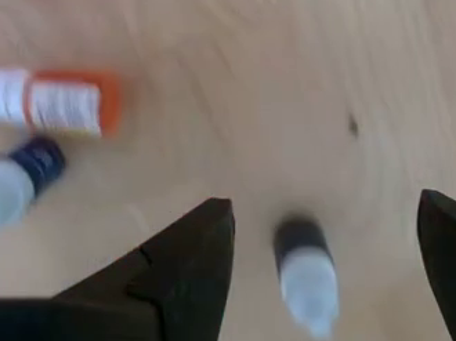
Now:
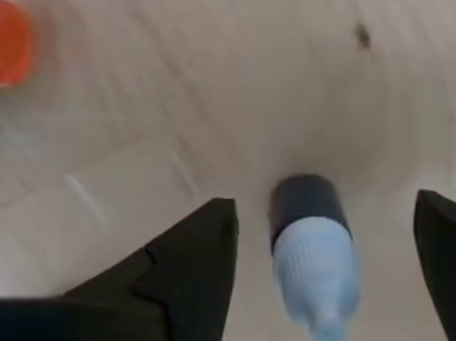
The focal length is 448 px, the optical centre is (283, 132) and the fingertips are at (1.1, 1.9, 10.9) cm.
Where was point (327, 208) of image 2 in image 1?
[316, 241]
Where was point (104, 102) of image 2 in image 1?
[164, 152]
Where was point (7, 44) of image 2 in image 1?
[108, 106]
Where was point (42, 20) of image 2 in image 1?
[128, 91]
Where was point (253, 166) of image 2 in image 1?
[264, 206]
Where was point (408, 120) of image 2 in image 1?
[377, 186]
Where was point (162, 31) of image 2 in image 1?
[213, 107]
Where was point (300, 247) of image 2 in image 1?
[297, 271]
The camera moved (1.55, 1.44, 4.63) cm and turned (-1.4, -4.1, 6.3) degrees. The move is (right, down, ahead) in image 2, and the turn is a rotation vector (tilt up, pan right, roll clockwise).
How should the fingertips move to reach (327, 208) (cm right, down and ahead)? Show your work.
In image 1: (316, 241)
Lens distortion: small
Corrected for the turn = (316, 241) rotated by (1.4, 4.1, -6.3) degrees = (359, 224)
Parallax in x = 359 − 327 = 32 px
Pixels from centre = 359 − 283 = 76 px
Depth = (focal length × move right − pixels from centre × move ahead) ÷ parallax = (448 × 1.55 − 76 × 4.63) ÷ 32 = (694.4 − 351.88) ÷ 32 = 342.52 ÷ 32 = 10.7 cm
Right of the camera = (x − centre x) × depth ÷ focal length = (327 − 283) × 10.7 ÷ 448 = 1.1 cm
Down from the camera = (y − centre y) × depth ÷ focal length = (208 − 132) × 10.7 ÷ 448 = 1.8 cm
From the fingertips = (right, down, depth) − fingertips = (1.1, 1.8, 10.7) − (1.1, 1.9, 10.9) = (0.0, -0.1, -0.2) cm
If I closed now, would that point be between the fingertips? yes
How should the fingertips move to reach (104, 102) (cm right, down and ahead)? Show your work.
In image 1: (164, 152)
Lens distortion: small
Corrected for the turn = (164, 152) rotated by (1.4, 4.1, -6.3) degrees = (200, 152)
Parallax in x = 200 − 104 = 96 px
Pixels from centre = 200 − 283 = -83 px
Depth = (focal length × move right − pixels from centre × move ahead) ÷ parallax = (448 × 1.55 − (-83) × 4.63) ÷ 96 = (694.4 − (-384.29)) ÷ 96 = 1078.69 ÷ 96 = 11.2 cm
Right of the camera = (x − centre x) × depth ÷ focal length = (104 − 283) × 11.2 ÷ 448 = -4.5 cm
Down from the camera = (y − centre y) × depth ÷ focal length = (102 − 132) × 11.2 ÷ 448 = -0.8 cm
From the fingertips = (right, down, depth) − fingertips = (-4.5, -0.8, 11.2) − (1.1, 1.9, 10.9) = (-5.6, -2.7, 0.3) cm
If I closed now, would that point be between the fingertips? no
